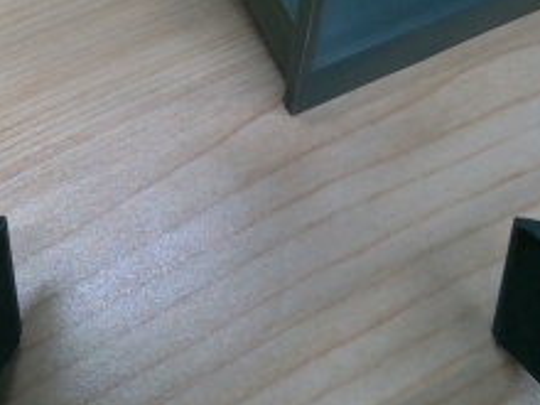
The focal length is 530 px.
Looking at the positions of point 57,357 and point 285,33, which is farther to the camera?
point 285,33

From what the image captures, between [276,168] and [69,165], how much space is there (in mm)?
44

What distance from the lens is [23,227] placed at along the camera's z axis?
0.338ft

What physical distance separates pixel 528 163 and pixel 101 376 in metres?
0.100

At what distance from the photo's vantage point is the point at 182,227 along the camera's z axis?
0.352 ft

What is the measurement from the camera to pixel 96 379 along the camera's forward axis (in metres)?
0.092

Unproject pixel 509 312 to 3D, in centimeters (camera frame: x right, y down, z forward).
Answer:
(3.8, 1.8, 9.1)

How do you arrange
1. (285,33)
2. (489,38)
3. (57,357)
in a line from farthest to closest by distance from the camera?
(489,38) → (285,33) → (57,357)

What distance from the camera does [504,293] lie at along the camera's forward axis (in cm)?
9.2

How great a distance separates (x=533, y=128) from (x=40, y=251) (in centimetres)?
11.1

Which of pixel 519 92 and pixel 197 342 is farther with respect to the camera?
pixel 519 92

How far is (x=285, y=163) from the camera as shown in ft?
0.384

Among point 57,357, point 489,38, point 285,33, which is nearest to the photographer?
point 57,357

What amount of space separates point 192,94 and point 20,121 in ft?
0.129

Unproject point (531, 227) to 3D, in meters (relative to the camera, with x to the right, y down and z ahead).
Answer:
(0.039, 0.004, 0.085)

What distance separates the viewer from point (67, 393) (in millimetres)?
90

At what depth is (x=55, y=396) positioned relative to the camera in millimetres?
90

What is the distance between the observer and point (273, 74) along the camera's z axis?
0.128 meters

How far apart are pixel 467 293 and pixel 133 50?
0.299 ft

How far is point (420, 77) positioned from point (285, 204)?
0.048m

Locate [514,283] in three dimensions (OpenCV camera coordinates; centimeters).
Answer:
(3.8, 1.3, 8.8)

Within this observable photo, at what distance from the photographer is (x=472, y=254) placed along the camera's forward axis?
0.367ft
